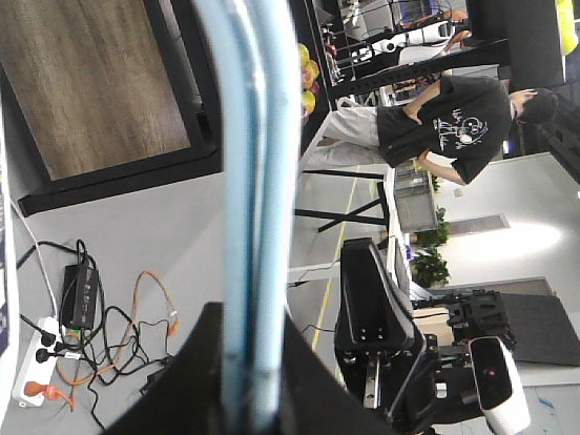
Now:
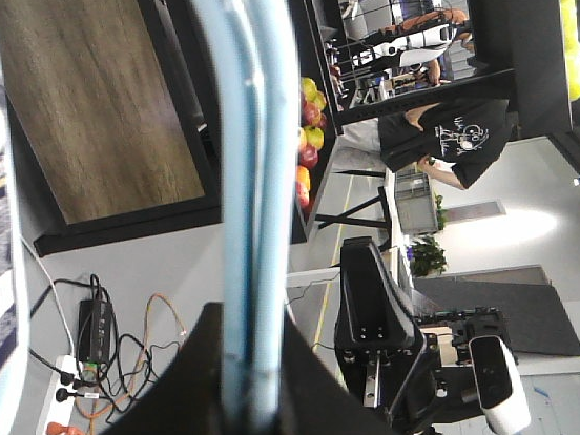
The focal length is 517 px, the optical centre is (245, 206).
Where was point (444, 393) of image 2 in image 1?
moved
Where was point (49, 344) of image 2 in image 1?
[32, 304]
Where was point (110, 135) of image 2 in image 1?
[95, 83]
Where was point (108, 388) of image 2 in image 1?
[92, 356]
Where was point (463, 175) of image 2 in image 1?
[464, 171]
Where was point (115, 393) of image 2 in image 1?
[99, 362]
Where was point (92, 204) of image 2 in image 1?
[77, 158]
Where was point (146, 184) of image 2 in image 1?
[131, 135]
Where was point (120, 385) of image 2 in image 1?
[105, 355]
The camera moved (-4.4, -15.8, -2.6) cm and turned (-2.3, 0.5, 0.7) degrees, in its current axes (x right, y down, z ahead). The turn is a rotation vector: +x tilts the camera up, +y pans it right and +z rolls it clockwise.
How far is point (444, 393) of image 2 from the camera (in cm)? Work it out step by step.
Same point in image 1: it moved, so can't triangulate
Depth by eye ≈ 39.1 cm
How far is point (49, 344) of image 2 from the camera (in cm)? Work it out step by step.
Same point in image 1: (32, 304)
Lens distortion: small
With the camera's turn undone = (32, 304) rotated by (2.3, -0.5, -0.7) degrees = (29, 286)
Shift in y = 286 - 344 = -58 px
Pixels from centre = 286 - 206 = 80 px
Depth = (focal length × move down - pixels from centre × move ahead) / shift = (517 × (-15.8) - 80 × (-2.6)) / (-58) = (-8168.6 - (-208)) / (-58) = -7960.6 / (-58) = 137.3 cm
